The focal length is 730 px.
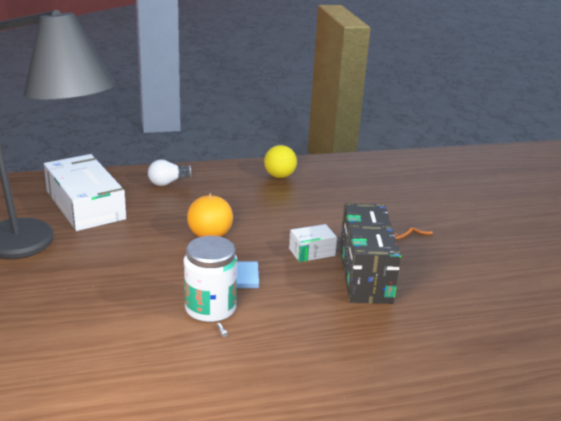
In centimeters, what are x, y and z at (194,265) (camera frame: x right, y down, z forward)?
(-12.2, 7.7, 102.5)

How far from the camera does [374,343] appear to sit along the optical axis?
1.043 meters

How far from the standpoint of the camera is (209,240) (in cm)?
105.9

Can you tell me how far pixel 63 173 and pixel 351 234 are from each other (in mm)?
558

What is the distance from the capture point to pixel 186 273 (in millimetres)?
1043

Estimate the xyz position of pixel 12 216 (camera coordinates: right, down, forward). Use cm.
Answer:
(-44.5, 1.0, 120.9)

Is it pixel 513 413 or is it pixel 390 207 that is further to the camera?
pixel 390 207

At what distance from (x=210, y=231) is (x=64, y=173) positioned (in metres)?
0.312

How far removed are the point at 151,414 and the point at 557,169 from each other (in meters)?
1.097

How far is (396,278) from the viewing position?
1.106 metres

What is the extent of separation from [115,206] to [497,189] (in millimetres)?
772

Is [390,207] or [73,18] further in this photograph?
[390,207]

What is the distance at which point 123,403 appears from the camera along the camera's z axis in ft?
3.001

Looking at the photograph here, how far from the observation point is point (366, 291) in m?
1.117

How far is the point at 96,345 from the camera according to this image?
1.010 m

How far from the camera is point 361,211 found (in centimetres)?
119.7
